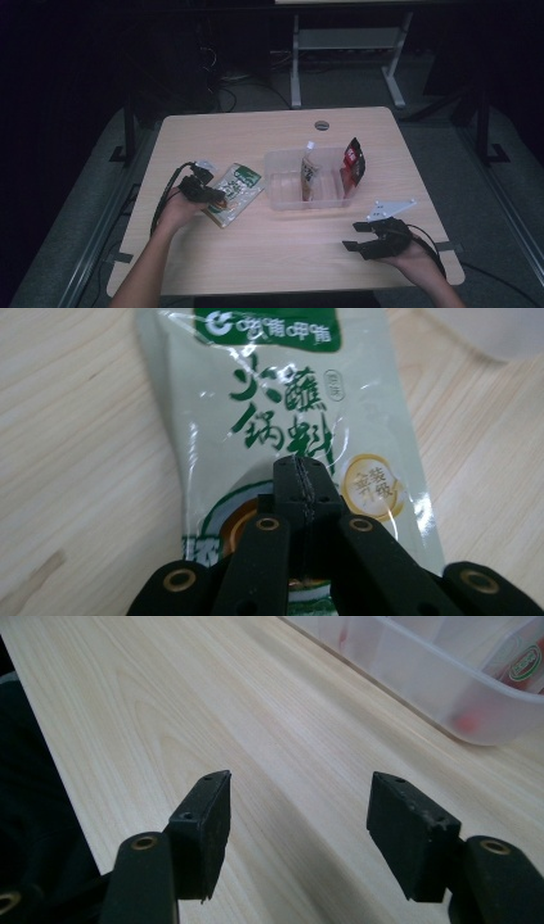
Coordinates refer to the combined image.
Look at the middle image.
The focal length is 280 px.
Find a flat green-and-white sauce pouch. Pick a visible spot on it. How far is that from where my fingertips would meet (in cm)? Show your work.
Where the fingertips would meet: at (295, 480), depth: about 11.4 cm
Flat green-and-white sauce pouch: at (276, 405), depth: about 12.6 cm
Forward = object depth - fingertip depth = 12.6 - 11.4 = 1.2 cm
Right of the fingertips: about -0.8 cm
Down from the fingertips: about -3.3 cm
Straight-line distance = sqrt(forward^2 + right^2 + down^2) = sqrt(1.2^2 + (-0.8)^2 + (-3.3)^2) = 3.6 cm
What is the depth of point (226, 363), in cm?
12.7
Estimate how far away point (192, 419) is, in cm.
11.7
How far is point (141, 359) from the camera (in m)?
0.135
